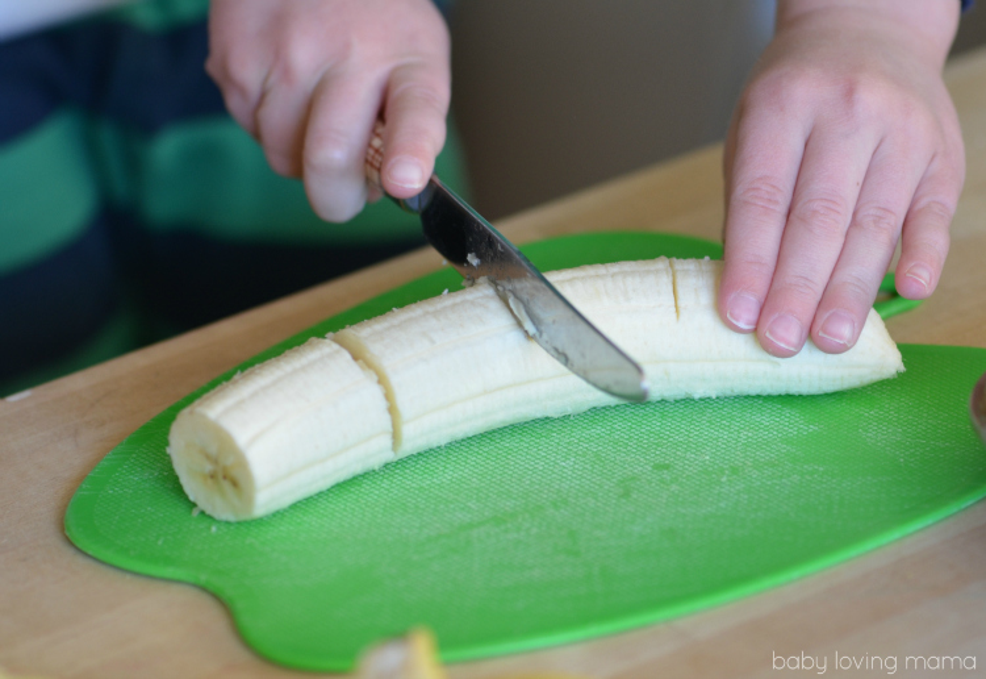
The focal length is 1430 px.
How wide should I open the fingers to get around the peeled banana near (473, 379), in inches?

Something like 1.2 inches.

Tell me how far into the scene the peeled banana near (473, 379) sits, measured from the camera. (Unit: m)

I'd say 0.317 metres.

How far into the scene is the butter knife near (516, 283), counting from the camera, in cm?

The butter knife near (516, 283) sits about 32.2 centimetres away.

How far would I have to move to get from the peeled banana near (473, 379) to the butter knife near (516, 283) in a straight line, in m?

Straight line: 0.024 metres.

